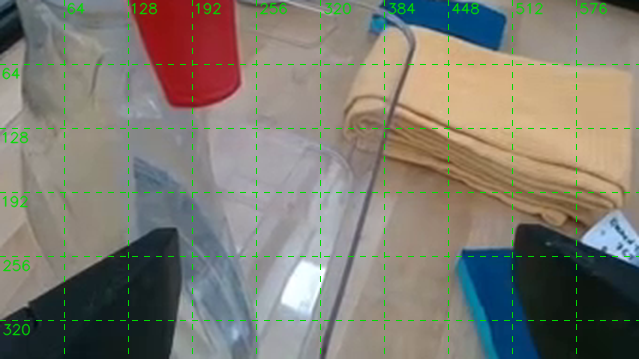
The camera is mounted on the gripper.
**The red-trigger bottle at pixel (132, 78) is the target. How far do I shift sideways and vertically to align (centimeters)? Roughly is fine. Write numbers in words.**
Four centimetres left, two centimetres up

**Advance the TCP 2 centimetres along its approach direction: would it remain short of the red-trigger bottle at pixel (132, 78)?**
Yep

